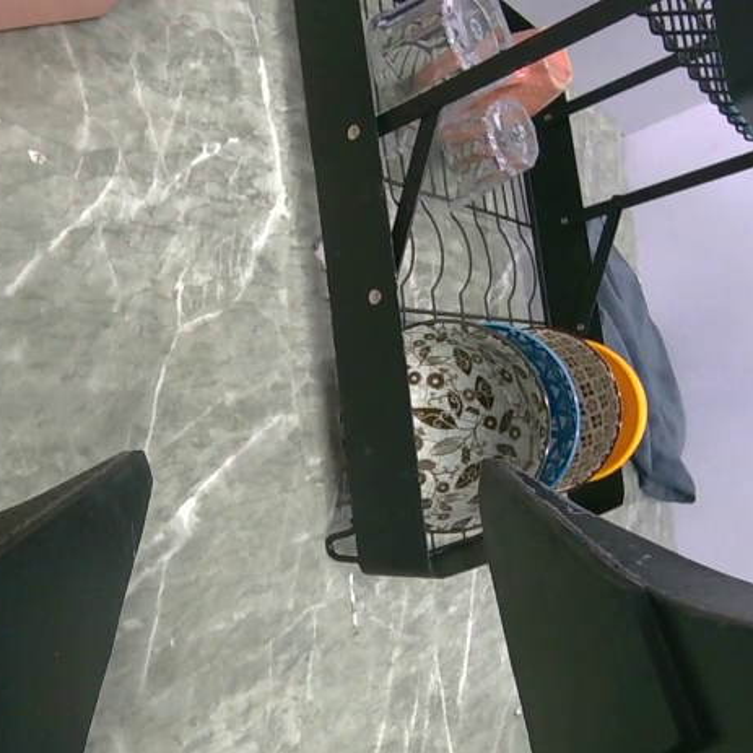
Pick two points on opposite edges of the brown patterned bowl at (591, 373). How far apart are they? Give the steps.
Actual span ≈ 9.0 cm
Edge pixels: (572, 336), (594, 474)
Span in the image = sqrt((594 - 572)^2 + (474 - 336)^2) = 140 px
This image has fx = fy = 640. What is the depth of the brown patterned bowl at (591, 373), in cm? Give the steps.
Depth = focal length * actual span / span in the image = 640 * 9.0 / 140 = 41.1 cm
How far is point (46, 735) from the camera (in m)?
0.100
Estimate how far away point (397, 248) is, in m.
0.344
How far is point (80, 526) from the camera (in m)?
0.112
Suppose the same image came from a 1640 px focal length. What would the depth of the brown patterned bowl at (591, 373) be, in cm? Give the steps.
Depth = focal length * actual span / span in the image = 1640 * 9.0 / 140 = 105.4 cm
